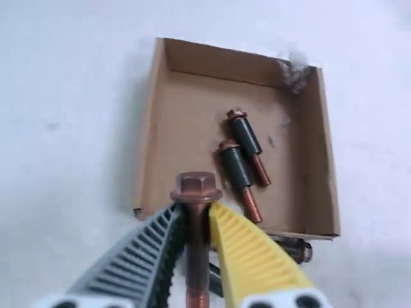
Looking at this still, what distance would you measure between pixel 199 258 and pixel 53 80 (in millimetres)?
244

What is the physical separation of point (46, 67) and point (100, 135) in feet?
0.278

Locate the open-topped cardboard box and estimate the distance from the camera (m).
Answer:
(149, 128), 0.255 m

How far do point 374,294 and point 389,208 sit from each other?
0.089 meters

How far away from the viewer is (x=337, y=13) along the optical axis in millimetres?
391

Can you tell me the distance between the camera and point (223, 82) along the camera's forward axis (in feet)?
1.020

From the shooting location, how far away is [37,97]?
271mm

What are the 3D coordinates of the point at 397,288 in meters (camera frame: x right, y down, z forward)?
(0.178, 0.123, 0.267)

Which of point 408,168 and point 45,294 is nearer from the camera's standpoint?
point 45,294

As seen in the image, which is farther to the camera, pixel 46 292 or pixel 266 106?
pixel 266 106

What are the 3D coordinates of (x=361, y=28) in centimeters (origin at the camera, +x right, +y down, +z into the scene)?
(21.1, -17.2, 39.1)

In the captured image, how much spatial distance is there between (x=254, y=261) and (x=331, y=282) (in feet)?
0.684

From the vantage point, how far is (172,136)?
0.901ft

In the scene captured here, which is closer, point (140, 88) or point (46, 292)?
point (46, 292)

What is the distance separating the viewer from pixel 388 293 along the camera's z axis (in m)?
0.265

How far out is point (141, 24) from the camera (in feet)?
1.067

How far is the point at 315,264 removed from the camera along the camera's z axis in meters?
0.264

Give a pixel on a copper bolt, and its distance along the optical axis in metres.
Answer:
[196, 256], 0.119 metres

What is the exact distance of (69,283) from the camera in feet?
0.744
